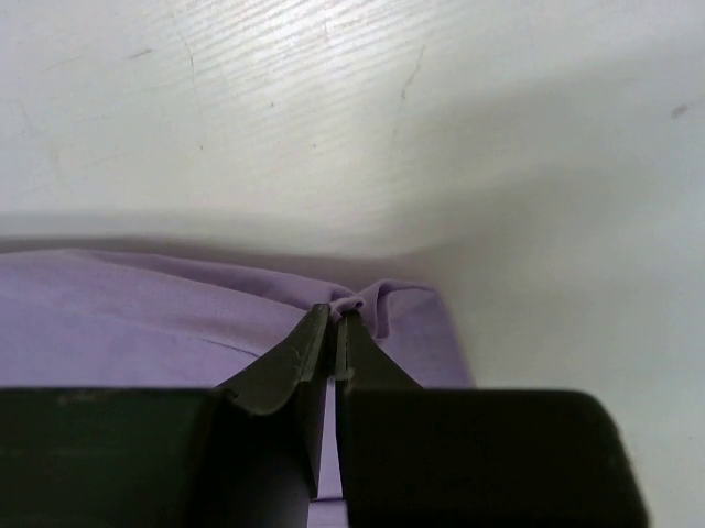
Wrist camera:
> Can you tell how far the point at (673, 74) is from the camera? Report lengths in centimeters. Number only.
15.8
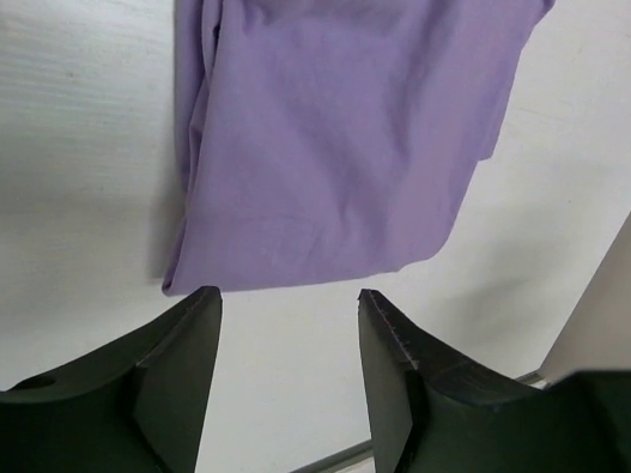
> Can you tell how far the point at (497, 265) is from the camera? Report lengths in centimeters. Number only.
49.9
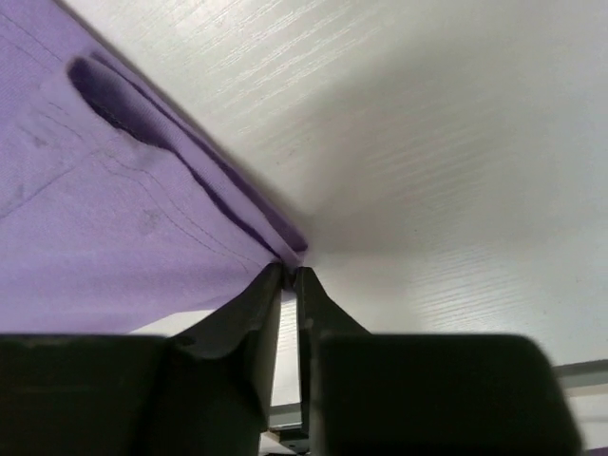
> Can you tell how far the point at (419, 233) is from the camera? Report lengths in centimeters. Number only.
15.3
